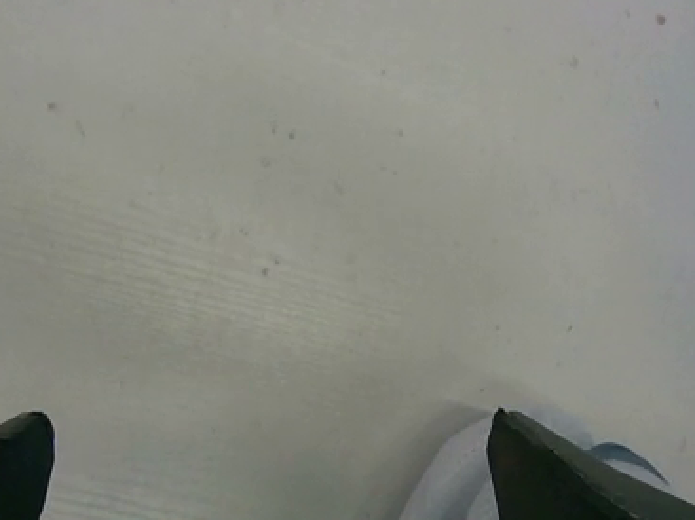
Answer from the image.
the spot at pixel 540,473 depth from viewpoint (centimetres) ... 12.0
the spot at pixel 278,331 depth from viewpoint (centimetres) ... 30.0
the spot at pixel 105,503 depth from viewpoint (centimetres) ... 26.4
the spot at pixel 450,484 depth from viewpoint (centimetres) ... 32.8
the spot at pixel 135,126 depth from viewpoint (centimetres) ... 28.2
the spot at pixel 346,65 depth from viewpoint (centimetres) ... 32.5
